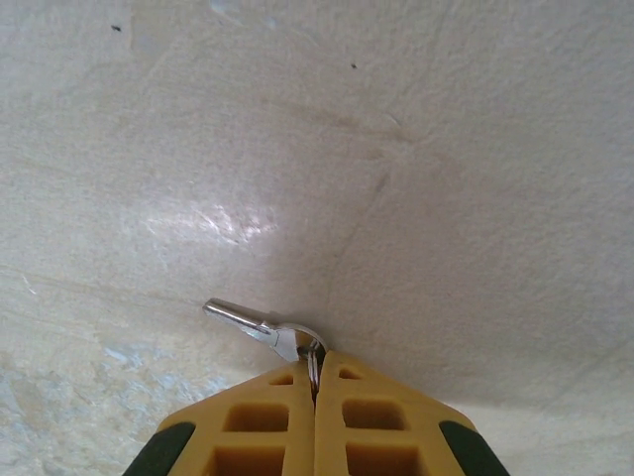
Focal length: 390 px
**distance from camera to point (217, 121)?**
7 centimeters

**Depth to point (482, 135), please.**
6 centimeters

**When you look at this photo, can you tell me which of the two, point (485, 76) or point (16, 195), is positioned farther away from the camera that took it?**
Point (16, 195)

